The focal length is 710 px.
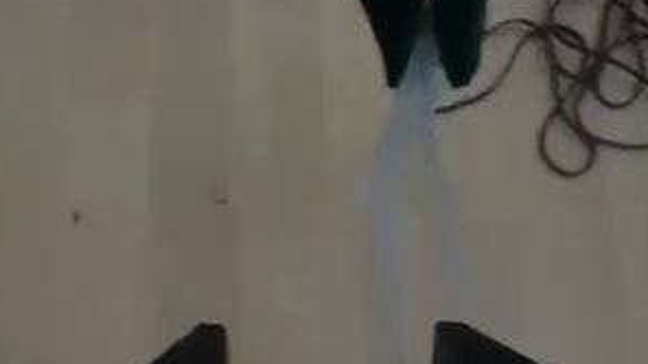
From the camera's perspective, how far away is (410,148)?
34.2cm

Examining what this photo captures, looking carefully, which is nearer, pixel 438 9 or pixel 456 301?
pixel 438 9

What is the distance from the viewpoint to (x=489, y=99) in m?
0.35

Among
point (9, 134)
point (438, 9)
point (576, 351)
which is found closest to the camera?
point (438, 9)

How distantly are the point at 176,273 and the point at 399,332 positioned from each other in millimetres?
107

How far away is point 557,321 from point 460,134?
0.10 metres

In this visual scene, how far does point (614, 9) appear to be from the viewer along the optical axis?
358mm

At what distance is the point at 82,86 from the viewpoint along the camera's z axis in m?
0.35

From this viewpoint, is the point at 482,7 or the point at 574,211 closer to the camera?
the point at 482,7

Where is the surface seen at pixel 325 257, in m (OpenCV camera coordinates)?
(0.000, 0.035, 0.330)

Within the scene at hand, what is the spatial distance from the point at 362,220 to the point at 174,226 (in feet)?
0.29

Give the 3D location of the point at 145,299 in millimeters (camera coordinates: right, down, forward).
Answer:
(-84, 55, 325)

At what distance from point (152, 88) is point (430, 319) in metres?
0.17

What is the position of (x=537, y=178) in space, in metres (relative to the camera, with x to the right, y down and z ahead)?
(0.099, -0.001, 0.339)

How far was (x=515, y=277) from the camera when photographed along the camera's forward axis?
1.078 feet

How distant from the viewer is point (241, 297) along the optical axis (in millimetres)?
326

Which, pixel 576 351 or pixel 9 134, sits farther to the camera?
pixel 9 134

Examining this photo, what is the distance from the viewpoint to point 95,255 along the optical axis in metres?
0.33

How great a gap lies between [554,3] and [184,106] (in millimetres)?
187

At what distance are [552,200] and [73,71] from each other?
241 millimetres

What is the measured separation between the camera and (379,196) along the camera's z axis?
1.106 feet

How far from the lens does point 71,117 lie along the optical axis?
0.35 m

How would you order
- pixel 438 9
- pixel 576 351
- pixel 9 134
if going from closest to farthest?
1. pixel 438 9
2. pixel 576 351
3. pixel 9 134
